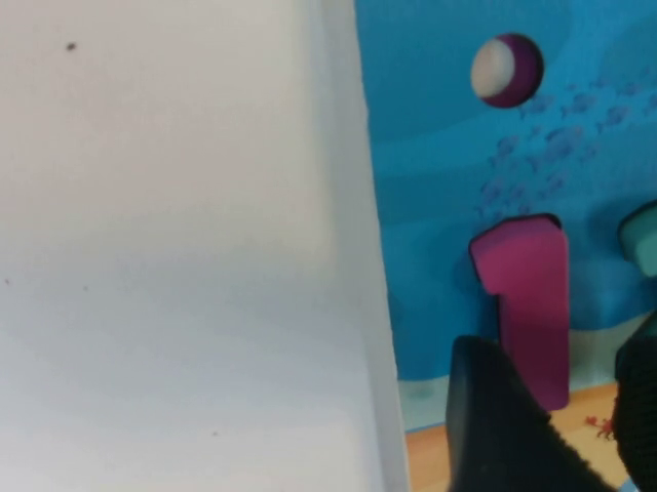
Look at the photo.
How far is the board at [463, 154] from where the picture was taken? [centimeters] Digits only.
10.7
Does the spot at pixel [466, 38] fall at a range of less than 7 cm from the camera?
No.
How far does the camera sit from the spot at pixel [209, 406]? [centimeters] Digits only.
13.4
